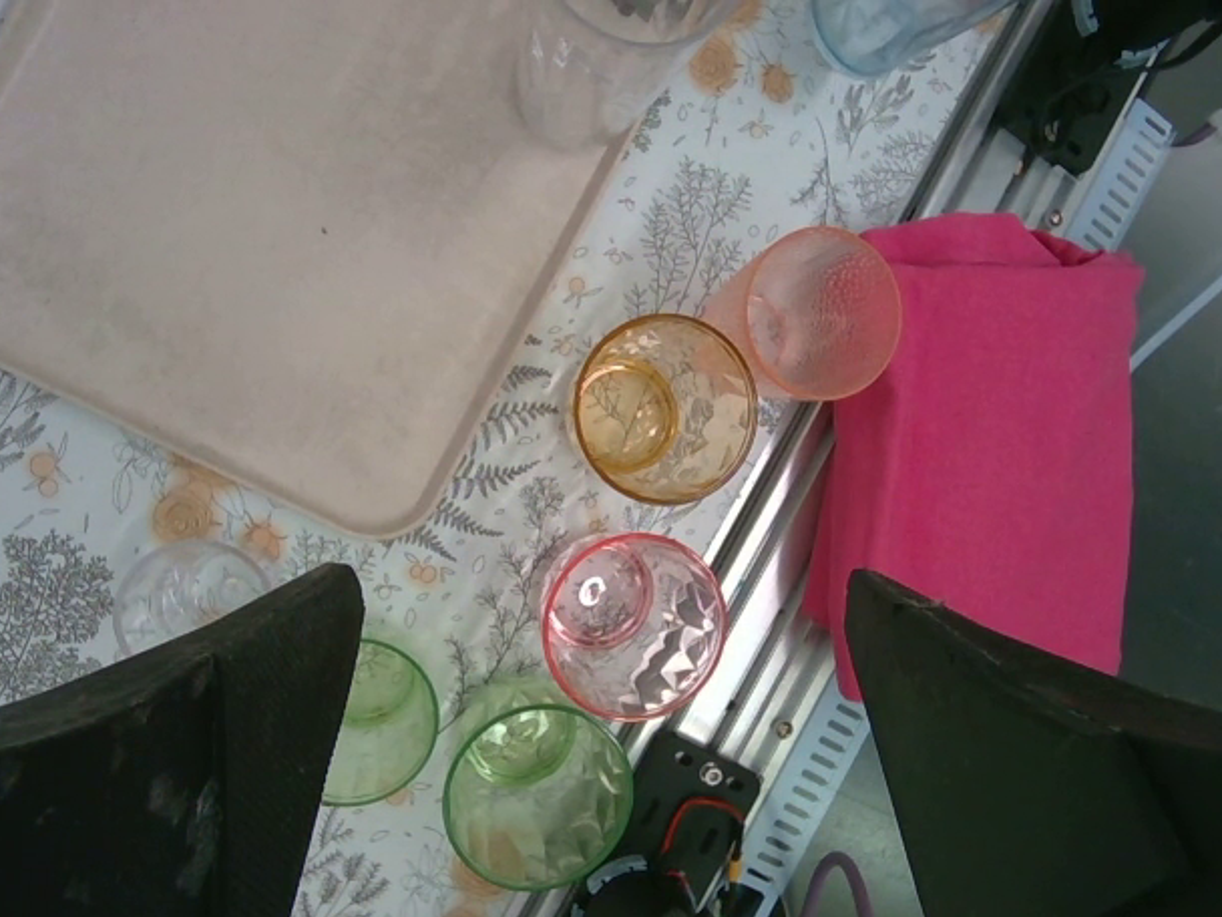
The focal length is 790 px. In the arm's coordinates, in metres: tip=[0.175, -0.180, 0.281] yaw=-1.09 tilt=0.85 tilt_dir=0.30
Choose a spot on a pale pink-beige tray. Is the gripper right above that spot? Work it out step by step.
Pale pink-beige tray: pixel (268, 230)
Spot straight below the gripper: (502, 501)
Offset right in the image ≈ -0.115 m
Offset up in the image ≈ 0.137 m
Image right, in the arm's axes = (cos(yaw), sin(yaw)) = (cos(-1.09), sin(-1.09)) = (0.462, -0.887)
Image up, in the arm's axes = (-sin(yaw), cos(yaw)) = (0.887, 0.462)
Move = offset right · image right + offset up · image up = -0.115 · (0.462, -0.887) + 0.137 · (0.887, 0.462) = (0.068, 0.165) m
Goal = tip + move = (0.175, -0.180) + (0.068, 0.165) = (0.243, -0.015) m
Length of the move = √(0.068² + 0.165²) = 0.178 m
Lined up (within 0.02 m)? 0.178 ≥ 0.02, so no
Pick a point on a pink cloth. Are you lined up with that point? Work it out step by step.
Pink cloth: pixel (983, 461)
Spot straight below the gripper: (502, 501)
Offset right in the image ≈ 0.254 m
Offset up in the image ≈ 0.021 m
Image right, in the arm's axes = (cos(yaw), sin(yaw)) = (cos(-1.09), sin(-1.09)) = (0.462, -0.887)
Image up, in the arm's axes = (-sin(yaw), cos(yaw)) = (0.887, 0.462)
Move = offset right · image right + offset up · image up = 0.254 · (0.462, -0.887) + 0.021 · (0.887, 0.462) = (0.136, -0.216) m
Goal = tip + move = (0.175, -0.180) + (0.136, -0.216) = (0.311, -0.396) m
Length of the move = √(0.136² + (-0.216)²) = 0.255 m
Lined up (within 0.02 m)? 0.255 ≥ 0.02, so no
